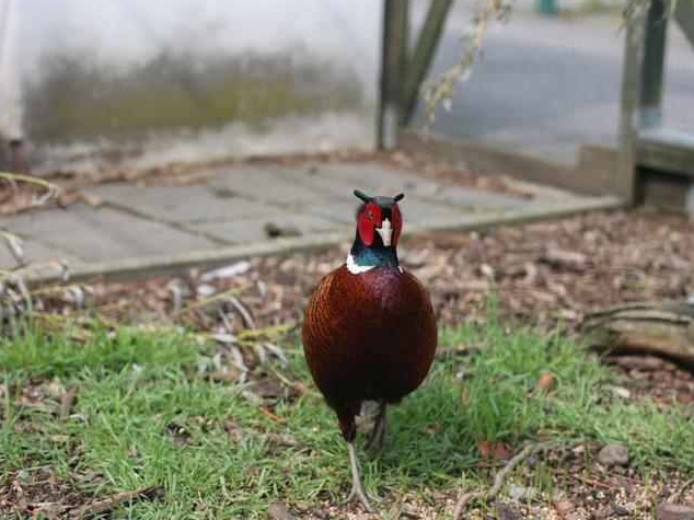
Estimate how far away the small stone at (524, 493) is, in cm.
308.4
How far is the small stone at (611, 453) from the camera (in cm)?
325.0
